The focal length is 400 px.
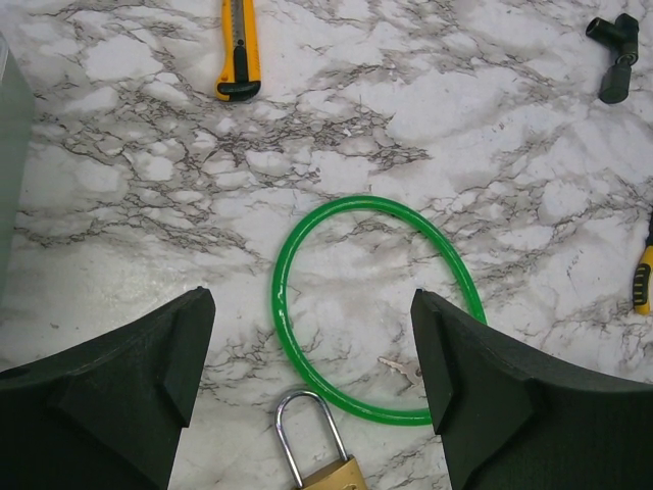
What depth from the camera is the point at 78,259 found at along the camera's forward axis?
29.8cm

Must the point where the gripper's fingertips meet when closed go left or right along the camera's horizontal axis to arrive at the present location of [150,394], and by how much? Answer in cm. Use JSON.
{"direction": "left", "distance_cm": 3.8}

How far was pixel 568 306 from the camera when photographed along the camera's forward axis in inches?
16.88

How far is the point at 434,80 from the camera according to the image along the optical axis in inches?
16.68

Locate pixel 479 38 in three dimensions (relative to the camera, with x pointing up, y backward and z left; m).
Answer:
(0.242, -0.453, -0.170)

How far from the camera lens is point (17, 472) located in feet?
0.20

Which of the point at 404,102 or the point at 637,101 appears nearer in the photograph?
the point at 404,102

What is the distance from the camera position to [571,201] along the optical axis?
17.88 inches

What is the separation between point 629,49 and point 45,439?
0.66 metres

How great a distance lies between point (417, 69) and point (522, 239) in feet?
0.69

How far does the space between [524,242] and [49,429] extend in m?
0.44

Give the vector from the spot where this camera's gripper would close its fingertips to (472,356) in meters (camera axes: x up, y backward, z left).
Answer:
(-0.005, 0.060, -0.039)

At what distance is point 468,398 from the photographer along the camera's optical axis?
0.303 feet

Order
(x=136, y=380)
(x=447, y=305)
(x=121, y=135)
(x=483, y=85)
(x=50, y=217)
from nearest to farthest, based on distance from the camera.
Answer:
1. (x=136, y=380)
2. (x=447, y=305)
3. (x=50, y=217)
4. (x=121, y=135)
5. (x=483, y=85)

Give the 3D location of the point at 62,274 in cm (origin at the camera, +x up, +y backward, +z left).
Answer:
(-1.8, -29.3, 19.8)

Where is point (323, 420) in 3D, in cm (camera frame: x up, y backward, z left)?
(-14.2, -33.3, 0.5)

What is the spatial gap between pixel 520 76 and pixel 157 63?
39.3 centimetres

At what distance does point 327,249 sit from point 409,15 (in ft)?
0.91

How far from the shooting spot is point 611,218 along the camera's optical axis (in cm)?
46.9

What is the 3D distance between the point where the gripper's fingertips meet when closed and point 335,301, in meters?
0.20

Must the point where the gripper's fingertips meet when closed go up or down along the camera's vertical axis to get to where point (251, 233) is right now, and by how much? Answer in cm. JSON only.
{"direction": "up", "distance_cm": 3.3}

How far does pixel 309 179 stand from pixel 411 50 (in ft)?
0.62

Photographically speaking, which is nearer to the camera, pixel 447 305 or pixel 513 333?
pixel 447 305

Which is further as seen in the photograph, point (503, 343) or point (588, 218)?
point (588, 218)

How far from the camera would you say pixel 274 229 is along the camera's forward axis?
346 millimetres

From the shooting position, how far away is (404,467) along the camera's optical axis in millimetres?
347

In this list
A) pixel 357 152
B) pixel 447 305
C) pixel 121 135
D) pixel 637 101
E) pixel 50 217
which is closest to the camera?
pixel 447 305
